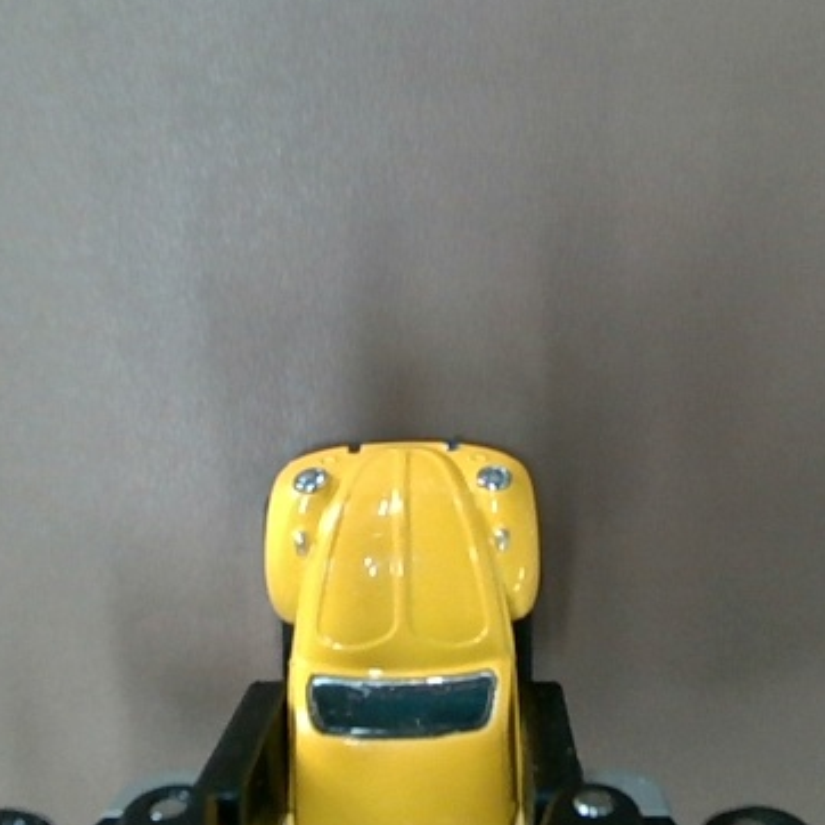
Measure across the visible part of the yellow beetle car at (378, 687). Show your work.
Real span ≈ 3.4 cm
Edge pixels: (288, 687), (516, 687)
Span in pixels = 516 − 288 = 228 px
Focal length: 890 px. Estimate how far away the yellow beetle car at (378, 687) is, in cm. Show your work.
Distance from the camera = focal length × real span ÷ span in pixels = 890 × 3.4 ÷ 228 = 13.3 cm
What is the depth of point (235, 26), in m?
0.16
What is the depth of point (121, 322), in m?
0.16
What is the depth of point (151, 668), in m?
0.17
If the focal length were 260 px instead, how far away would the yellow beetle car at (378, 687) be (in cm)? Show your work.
Distance from the camera = focal length × real span ÷ span in pixels = 260 × 3.4 ÷ 228 = 3.9 cm
